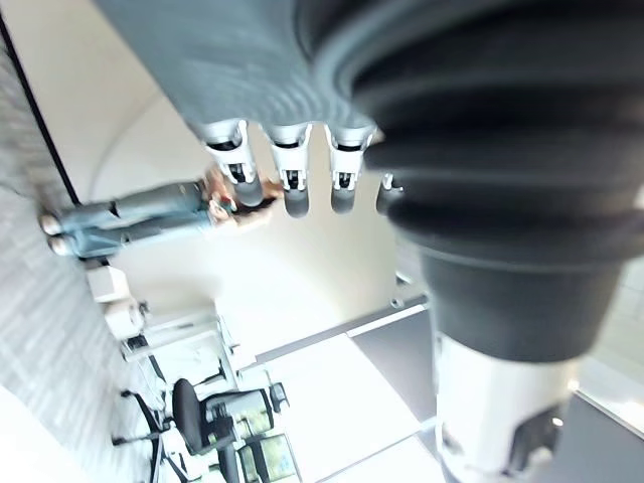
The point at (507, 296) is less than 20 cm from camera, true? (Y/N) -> Y.
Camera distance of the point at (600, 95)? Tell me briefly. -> Along the camera's viewing axis, the point at (600, 95) is 4.5 cm out.
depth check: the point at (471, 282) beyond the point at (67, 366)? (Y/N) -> N.
